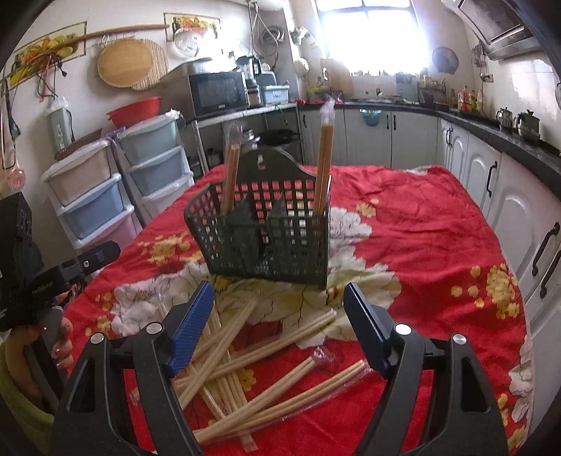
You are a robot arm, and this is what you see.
Next, the distance between the point at x=352, y=119 and the point at x=141, y=113. Give it in m. Tell me briefly.
Answer:
Around 1.559 m.
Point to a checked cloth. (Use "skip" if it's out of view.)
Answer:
skip
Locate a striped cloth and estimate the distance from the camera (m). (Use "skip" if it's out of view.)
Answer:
skip
Where in the image do you see any worktop, and how far from the camera (in m)? (Use "skip" if it's out of view.)
Answer:
x=438, y=239, 0.272 m
